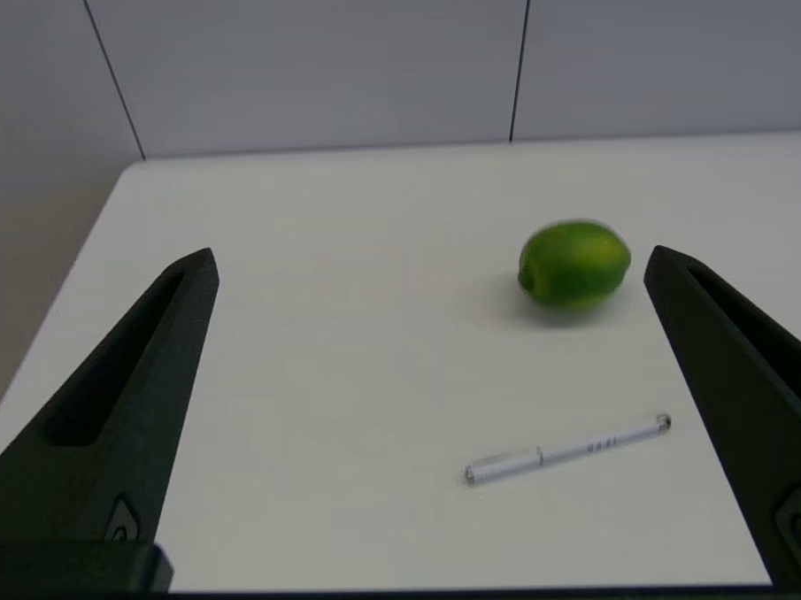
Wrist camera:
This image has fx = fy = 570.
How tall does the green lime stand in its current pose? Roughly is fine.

65 mm

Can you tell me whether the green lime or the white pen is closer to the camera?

the white pen

